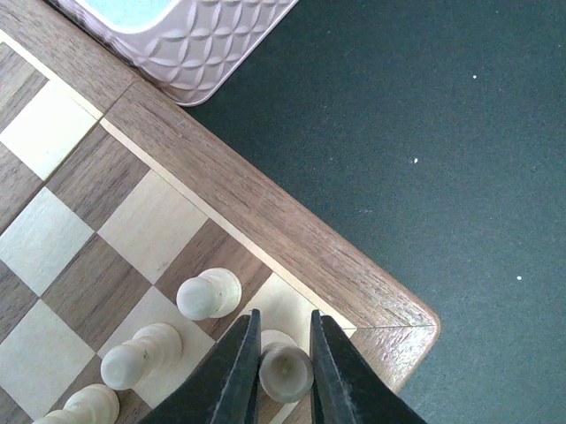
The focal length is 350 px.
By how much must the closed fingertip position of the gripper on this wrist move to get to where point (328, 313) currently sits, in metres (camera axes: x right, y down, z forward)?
(0.014, -0.001, 0.018)

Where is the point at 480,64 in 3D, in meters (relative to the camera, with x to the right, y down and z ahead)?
(0.084, -0.064, 0.146)

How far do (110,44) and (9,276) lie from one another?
0.318ft

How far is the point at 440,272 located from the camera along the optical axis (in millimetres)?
136

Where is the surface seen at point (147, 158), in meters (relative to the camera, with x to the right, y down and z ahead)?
(-0.051, -0.021, 0.127)

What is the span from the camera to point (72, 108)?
0.438 ft

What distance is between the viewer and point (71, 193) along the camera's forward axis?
0.13 meters

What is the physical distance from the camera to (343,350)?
0.229 feet

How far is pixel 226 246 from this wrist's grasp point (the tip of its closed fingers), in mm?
39

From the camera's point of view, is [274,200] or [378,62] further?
[378,62]

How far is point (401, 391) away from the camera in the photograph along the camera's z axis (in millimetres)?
130

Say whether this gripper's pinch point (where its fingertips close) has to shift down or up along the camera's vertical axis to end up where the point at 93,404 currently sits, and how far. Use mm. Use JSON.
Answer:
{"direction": "down", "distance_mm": 27}

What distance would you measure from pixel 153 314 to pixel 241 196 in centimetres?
5.1

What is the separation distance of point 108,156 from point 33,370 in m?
0.08

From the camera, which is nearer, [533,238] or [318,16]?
[533,238]

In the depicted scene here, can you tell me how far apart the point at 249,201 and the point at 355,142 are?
0.181 ft

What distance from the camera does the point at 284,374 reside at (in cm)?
8.3

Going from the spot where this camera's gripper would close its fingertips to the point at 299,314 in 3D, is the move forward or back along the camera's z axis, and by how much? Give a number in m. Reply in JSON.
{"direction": "forward", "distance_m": 0.019}

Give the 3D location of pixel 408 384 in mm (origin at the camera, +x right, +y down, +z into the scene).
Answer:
(47, 65, 131)

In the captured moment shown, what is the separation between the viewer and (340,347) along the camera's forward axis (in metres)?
0.07

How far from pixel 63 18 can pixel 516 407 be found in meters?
0.23

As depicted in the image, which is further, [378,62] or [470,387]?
[378,62]

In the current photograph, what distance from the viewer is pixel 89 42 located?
138 millimetres

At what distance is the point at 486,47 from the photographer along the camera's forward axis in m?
0.15
